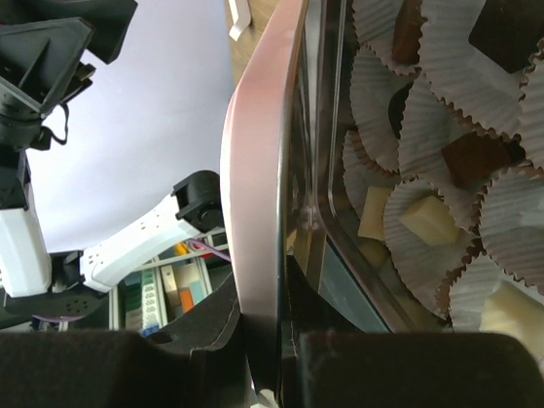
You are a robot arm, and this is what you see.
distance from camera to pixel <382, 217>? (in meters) 0.283 m
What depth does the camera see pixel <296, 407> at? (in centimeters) 2.9 cm
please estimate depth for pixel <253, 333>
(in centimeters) 8.7 cm
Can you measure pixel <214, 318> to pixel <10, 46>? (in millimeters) 338 mm
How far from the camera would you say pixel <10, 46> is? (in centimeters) 31.3 cm
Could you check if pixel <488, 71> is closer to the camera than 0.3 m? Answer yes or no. Yes
